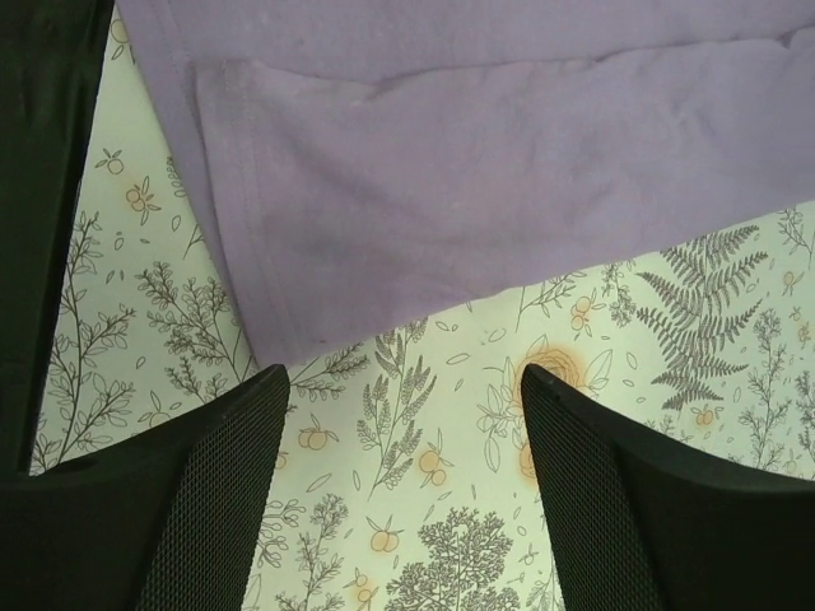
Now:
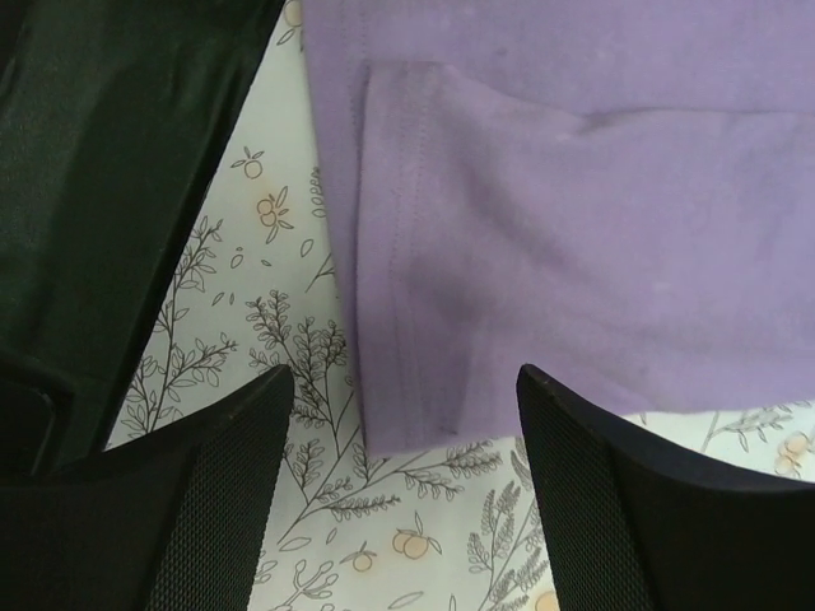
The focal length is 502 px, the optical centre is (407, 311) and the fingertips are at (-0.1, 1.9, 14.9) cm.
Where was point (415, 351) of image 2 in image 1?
[281, 288]
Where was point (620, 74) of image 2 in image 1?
[397, 47]
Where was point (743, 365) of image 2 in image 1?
[530, 254]
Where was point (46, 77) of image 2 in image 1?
out of view
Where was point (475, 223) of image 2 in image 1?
[306, 179]
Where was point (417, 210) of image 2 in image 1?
[258, 177]
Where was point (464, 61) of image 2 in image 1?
[272, 53]
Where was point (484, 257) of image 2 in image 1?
[319, 205]
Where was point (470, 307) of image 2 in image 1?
[316, 246]
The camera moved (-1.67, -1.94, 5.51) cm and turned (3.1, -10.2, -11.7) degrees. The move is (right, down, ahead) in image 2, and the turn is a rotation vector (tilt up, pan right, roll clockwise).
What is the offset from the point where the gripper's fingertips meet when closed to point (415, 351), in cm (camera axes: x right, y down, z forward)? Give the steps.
Same point in image 1: (281, 288)
Lens distortion: small
Corrected for the turn = (281, 288) rotated by (-3.1, 10.2, 11.7) degrees = (377, 300)
Disparity in y = 300 - 351 = -51 px
Pixels from centre = 300 - 311 = -11 px
Depth = (focal length * move down - pixels from centre * move ahead) / disparity = (502 * (-1.94) - (-11) * 5.51) / (-51) = (-973.88 - (-60.61)) / (-51) = -913.27 / (-51) = 17.9 cm
Right of the camera = (x - centre x) * depth / focal length = (415 - 407) * 17.9 / 502 = 0.3 cm
Down from the camera = (y - centre y) * depth / focal length = (351 - 311) * 17.9 / 502 = 1.4 cm
Offset = (right, down, depth) - fingertips = (0.3, 1.4, 17.9) - (-0.1, 1.9, 14.9) = (0.4, -0.5, 3.0) cm
Would closing now pinch that exact spot? no
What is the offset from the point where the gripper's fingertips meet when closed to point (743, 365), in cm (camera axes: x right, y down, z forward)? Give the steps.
Same point in image 1: (530, 254)
Lens distortion: small
Corrected for the turn = (530, 254) rotated by (-3.1, 10.2, 11.7) degrees = (636, 316)
Disparity in x = 636 - 743 = -107 px
Pixels from centre = 636 - 407 = 229 px
Depth = (focal length * move right - pixels from centre * move ahead) / disparity = (502 * (-1.67) - 229 * 5.51) / (-107) = (-838.34 - 1261.79) / (-107) = -2100.13 / (-107) = 19.6 cm
Right of the camera: about 13.3 cm
Down from the camera: about 2.2 cm
Offset = (right, down, depth) - fingertips = (13.3, 2.2, 19.6) - (-0.1, 1.9, 14.9) = (13.4, 0.3, 4.7) cm
Would closing now pinch that exact spot? no
